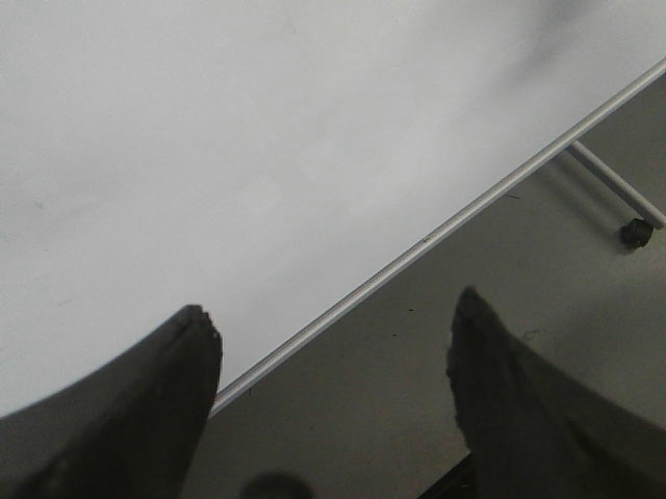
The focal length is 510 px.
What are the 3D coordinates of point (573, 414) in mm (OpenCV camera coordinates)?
(35, 27, 75)

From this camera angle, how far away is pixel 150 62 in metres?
0.30

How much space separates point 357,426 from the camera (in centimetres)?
108.9

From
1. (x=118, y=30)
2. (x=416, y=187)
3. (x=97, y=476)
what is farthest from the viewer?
(x=416, y=187)

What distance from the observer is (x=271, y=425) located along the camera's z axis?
1.10 meters

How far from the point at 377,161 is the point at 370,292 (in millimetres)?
132

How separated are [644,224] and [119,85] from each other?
1240 mm

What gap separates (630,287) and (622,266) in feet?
0.17

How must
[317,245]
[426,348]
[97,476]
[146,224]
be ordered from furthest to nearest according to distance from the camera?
[426,348] > [317,245] > [146,224] > [97,476]

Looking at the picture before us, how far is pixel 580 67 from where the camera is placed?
493mm

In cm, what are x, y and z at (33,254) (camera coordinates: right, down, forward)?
(-18.3, 1.7, 31.5)

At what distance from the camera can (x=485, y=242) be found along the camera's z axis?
1.24 meters

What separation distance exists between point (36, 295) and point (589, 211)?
1251mm

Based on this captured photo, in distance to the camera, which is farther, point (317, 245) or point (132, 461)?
point (317, 245)

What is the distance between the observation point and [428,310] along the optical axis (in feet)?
3.89

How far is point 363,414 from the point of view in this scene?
109.9 cm

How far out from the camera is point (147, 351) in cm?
9.3

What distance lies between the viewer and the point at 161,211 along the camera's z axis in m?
0.34

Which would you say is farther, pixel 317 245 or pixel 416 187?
pixel 416 187

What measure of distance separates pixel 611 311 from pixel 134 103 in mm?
1165

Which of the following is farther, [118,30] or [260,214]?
[260,214]

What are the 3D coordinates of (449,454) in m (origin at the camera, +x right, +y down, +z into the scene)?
(0.236, 0.469, 1.054)

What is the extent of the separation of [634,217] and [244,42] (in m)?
1.19
